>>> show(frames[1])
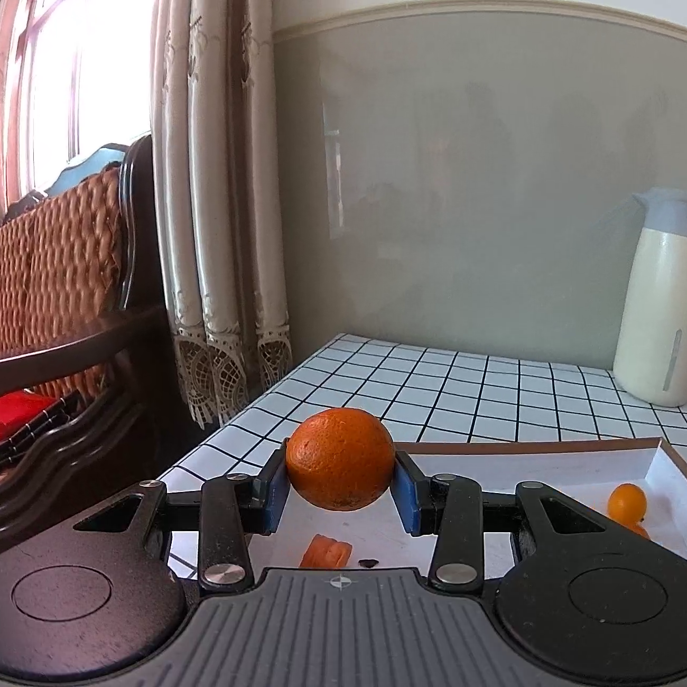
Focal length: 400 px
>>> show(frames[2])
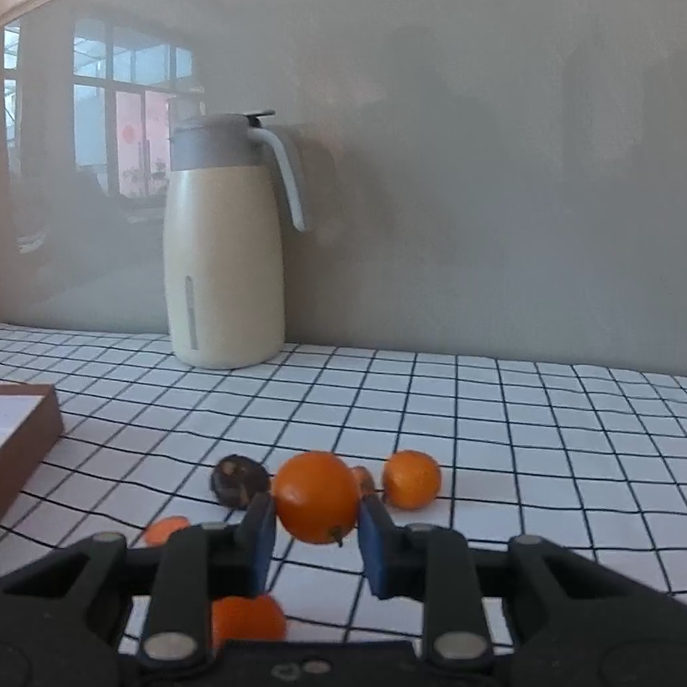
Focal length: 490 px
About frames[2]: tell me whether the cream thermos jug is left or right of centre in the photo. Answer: Left.
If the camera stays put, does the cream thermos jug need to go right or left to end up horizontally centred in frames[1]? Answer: Left.
